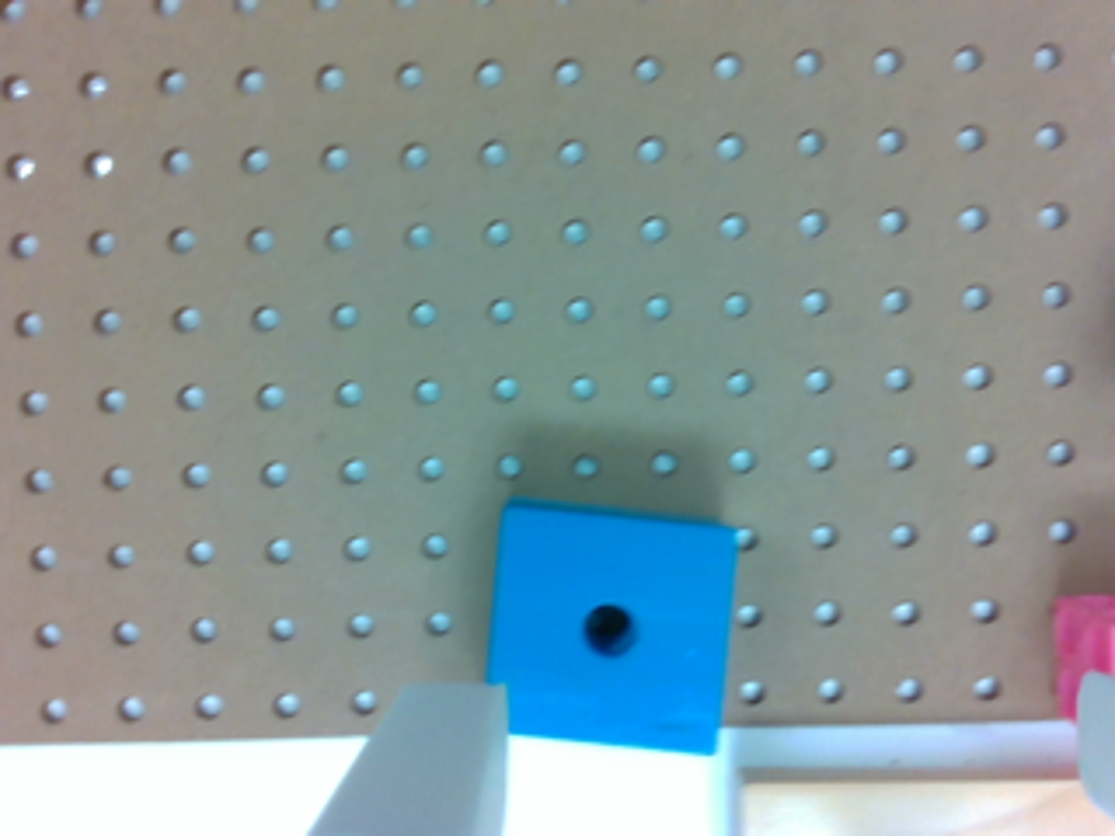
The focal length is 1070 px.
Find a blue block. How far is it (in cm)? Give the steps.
Location: (614, 600)
Edge pixels: (491, 613), (727, 639)
Size in pixels = sqrt((727 - 491)**2 + (639 - 613)**2) = 237 px
Physical size ~ 7.0 cm
Distance from the camera = focal length * physical size / size in pixels = 1070 * 7.0 / 237 = 31.6 cm
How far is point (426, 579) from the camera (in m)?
0.347
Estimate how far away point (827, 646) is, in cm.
34.9
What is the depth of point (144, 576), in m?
0.348
